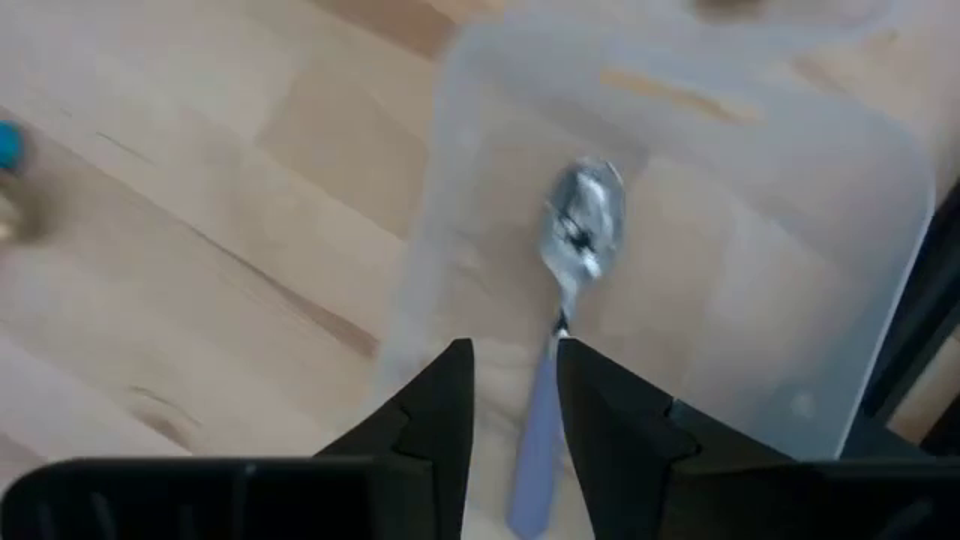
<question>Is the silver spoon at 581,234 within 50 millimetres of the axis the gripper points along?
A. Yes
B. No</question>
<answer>A</answer>
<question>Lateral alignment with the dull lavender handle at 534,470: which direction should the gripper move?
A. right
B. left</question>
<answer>A</answer>
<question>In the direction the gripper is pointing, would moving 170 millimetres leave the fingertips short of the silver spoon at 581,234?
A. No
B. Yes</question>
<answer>A</answer>
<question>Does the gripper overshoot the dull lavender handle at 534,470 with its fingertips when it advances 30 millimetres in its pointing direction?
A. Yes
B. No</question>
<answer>B</answer>
